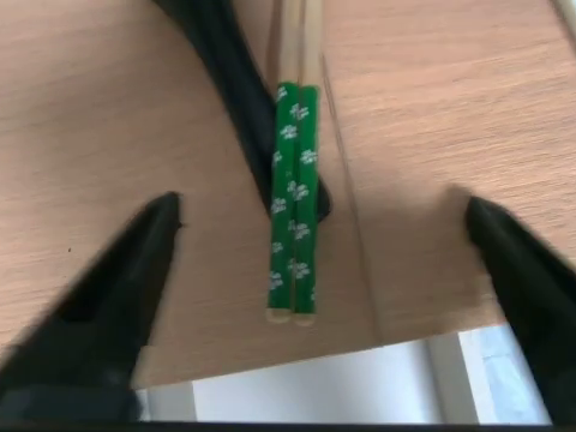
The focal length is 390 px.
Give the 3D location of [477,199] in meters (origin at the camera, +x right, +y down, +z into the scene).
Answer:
(0.064, -0.005, 0.130)

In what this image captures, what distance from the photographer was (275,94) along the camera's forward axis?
0.462 ft

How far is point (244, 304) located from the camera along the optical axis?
0.466 feet

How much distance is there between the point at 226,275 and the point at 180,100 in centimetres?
6.7

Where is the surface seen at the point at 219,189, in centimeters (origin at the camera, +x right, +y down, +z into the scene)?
(-2.6, -1.0, 14.5)

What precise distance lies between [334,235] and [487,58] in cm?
8.5

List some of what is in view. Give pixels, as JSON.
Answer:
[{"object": "black utensil handle", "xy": [228, 84]}]

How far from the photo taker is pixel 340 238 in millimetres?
140

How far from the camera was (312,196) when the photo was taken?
0.420 feet

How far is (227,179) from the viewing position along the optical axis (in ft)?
0.48

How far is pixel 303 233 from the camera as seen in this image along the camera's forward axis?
4.94 inches

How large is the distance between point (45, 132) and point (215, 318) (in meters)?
0.10

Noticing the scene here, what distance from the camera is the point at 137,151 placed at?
0.486ft

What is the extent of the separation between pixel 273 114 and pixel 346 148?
29mm

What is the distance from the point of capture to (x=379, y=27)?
5.62 inches
